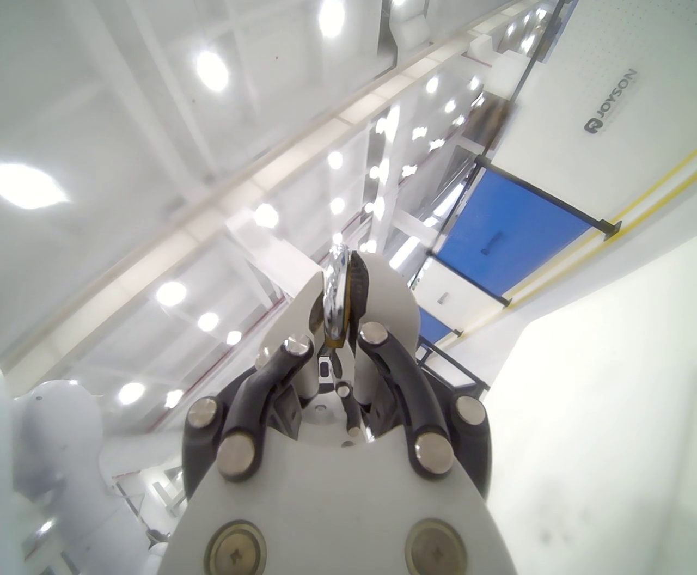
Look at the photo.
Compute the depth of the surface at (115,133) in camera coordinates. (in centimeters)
208.6 cm
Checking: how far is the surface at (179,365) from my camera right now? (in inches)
157.5 in
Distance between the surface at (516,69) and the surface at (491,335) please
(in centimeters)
452.1 cm
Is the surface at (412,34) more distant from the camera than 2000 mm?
Yes
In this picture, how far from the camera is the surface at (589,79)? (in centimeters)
137.3 cm
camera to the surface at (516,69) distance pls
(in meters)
4.152 m
